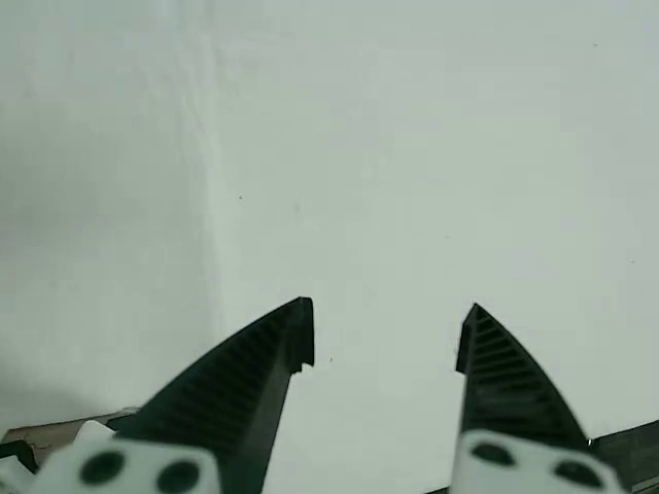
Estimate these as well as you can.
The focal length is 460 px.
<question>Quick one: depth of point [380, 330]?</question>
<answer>292 millimeters</answer>
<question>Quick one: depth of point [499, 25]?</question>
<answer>307 millimeters</answer>
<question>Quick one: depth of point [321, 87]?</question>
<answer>274 millimeters</answer>
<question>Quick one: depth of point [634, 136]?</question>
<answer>344 millimeters</answer>
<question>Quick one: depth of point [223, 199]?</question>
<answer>260 millimeters</answer>
